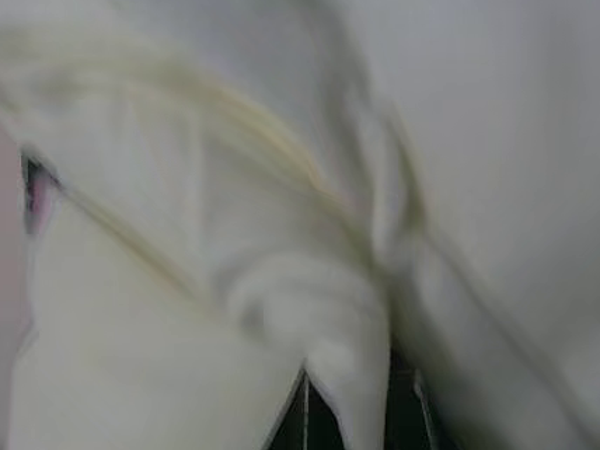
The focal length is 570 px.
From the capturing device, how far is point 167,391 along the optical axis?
109mm

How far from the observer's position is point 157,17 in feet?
0.350

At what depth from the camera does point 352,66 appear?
97 mm

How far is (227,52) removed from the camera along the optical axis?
101mm

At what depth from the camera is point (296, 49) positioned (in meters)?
0.099

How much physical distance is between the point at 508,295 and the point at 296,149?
0.132 ft

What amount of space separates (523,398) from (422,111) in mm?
46

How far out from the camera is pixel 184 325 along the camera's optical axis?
0.108 metres

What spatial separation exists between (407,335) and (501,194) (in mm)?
25

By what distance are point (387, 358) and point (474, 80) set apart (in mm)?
44

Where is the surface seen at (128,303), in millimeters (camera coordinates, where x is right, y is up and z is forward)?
(-36, -17, 122)

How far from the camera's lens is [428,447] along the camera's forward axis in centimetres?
6.9

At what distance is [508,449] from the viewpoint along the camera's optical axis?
0.078 metres

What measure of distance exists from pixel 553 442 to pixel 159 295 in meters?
0.075

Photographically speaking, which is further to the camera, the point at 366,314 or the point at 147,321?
the point at 147,321

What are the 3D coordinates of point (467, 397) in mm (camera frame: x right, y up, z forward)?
(24, -25, 81)

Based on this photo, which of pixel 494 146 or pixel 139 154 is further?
pixel 139 154

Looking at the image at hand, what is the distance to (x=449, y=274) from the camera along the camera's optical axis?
0.087 meters

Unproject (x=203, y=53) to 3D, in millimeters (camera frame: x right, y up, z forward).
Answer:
(-17, 30, 102)

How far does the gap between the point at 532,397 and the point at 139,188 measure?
0.080 m
